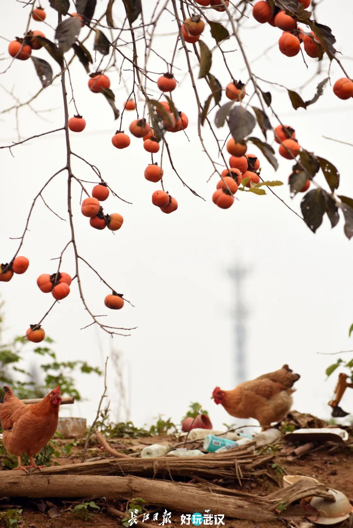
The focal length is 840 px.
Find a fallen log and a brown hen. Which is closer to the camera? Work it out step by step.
Fallen log: at (172, 465), depth ≈ 356.0 cm
Brown hen: at (261, 397), depth ≈ 445.9 cm
Comparison: 356.0 < 445.9
Closer to the camera: fallen log
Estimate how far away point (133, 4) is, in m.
2.636
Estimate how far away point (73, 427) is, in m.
4.435
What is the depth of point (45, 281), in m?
2.809
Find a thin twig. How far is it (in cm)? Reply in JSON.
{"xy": [97, 415], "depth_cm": 364.7}
